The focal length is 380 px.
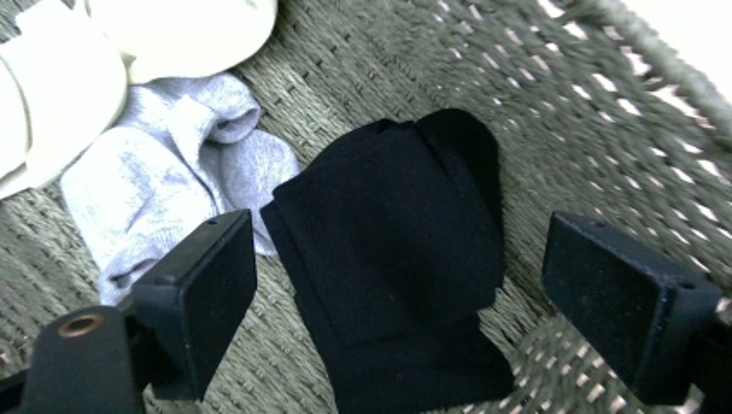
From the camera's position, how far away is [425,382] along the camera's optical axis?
0.17 meters

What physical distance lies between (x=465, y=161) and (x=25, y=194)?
23.1 cm

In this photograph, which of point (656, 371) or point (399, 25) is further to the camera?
point (399, 25)

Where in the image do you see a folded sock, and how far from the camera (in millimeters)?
(392, 259), 174 millimeters

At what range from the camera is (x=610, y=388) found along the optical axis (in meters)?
0.14

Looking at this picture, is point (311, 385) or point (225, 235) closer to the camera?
point (225, 235)

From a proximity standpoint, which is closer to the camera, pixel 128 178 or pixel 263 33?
pixel 128 178

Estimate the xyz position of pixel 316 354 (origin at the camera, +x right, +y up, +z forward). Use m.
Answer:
(-0.026, -0.078, 0.200)

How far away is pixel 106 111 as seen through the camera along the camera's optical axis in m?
0.18

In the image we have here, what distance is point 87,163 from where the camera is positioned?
0.17 metres

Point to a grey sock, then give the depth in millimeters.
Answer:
(163, 181), 170 millimeters

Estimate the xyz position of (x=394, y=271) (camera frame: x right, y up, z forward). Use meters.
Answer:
(0.014, -0.030, 0.174)

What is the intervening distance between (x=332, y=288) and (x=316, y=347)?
0.04 meters

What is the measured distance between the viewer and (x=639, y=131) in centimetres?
11.2

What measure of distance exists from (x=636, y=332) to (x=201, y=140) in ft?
0.51

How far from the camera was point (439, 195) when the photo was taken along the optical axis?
0.17 metres

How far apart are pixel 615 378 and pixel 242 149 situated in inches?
7.48

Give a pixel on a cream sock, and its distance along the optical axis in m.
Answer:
(106, 71), 0.182 m

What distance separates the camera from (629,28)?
0.303ft

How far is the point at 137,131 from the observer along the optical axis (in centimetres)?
16.1
